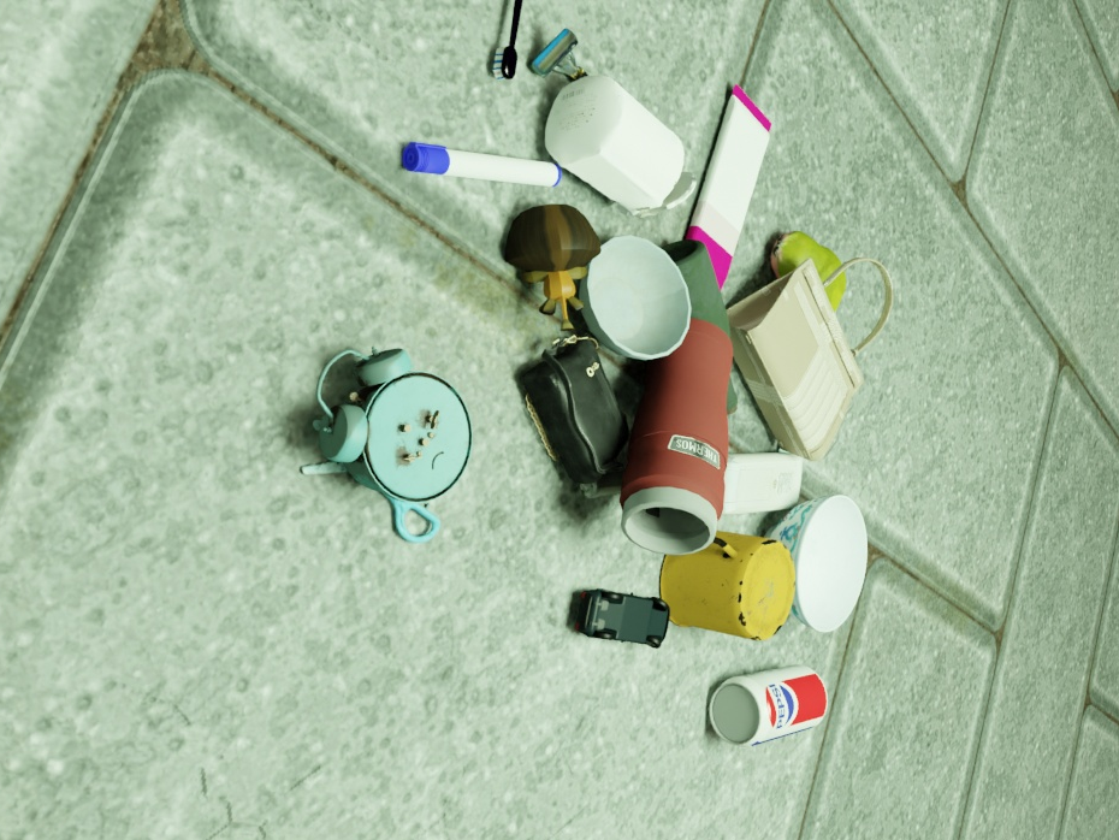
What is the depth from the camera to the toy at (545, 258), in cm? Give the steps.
Edge pixels: (563, 203), (563, 326)
Real size across the view: about 9.6 cm
Size in pixels = 326 - 203 = 123 px
Focal length: about 1100 px
Depth = focal length * real size / size in pixels = 1100 * 9.6 / 123 = 85.9 cm
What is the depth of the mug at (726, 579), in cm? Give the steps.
Edge pixels: (659, 586), (795, 586)
Real size across the view: about 12.9 cm
Size in pixels = 795 - 659 = 136 px
Depth = focal length * real size / size in pixels = 1100 * 12.9 / 136 = 104.3 cm
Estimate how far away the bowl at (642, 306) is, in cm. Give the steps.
Edge pixels: (635, 236), (635, 360)
Real size across the view: about 10.5 cm
Size in pixels = 360 - 236 = 124 px
Depth = focal length * real size / size in pixels = 1100 * 10.5 / 124 = 93.1 cm
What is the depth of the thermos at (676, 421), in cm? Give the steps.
Edge pixels: (693, 318), (673, 554)
Real size across the view: about 20.2 cm
Size in pixels = sqrt((693 - 673)^2 + (554 - 318)^2) = 237 px
Depth = focal length * real size / size in pixels = 1100 * 20.2 / 237 = 93.8 cm
